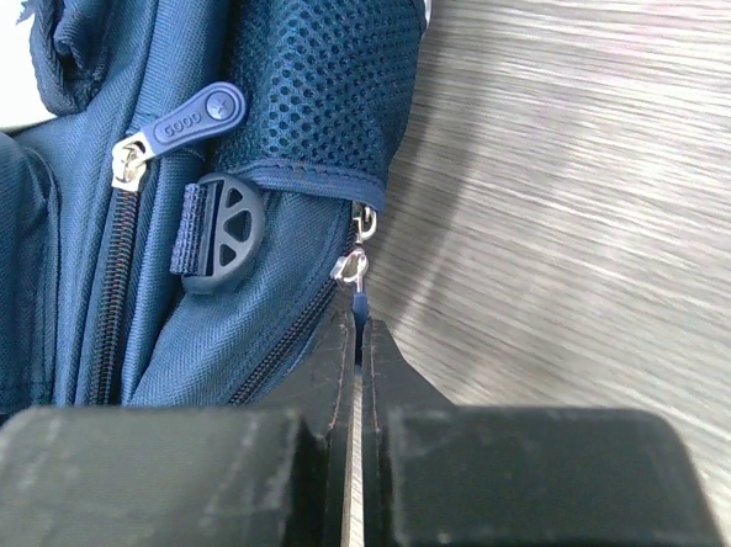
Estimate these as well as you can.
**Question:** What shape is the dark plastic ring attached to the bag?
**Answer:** Roughly a D shape, with cutouts

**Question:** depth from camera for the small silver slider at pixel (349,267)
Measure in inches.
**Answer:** 5.7

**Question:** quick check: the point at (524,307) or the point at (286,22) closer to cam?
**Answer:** point at (286,22)

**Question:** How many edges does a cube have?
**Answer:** Twelve edges

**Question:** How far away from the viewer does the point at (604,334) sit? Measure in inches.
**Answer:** 6.4

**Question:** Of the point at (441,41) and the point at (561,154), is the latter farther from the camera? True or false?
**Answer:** False

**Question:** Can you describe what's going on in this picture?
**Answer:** A dark two-fingered gripper reaches in from the bottom and closes on a zipper's pull tab. The zipper is on a blue fabric bag with a mesh pocket, and another zipper with a large pull sits to its left.

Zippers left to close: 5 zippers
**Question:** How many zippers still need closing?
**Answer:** 5 zippers

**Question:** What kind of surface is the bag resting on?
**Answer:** It is on a light greyish surface with a streaky, wood-like grain.

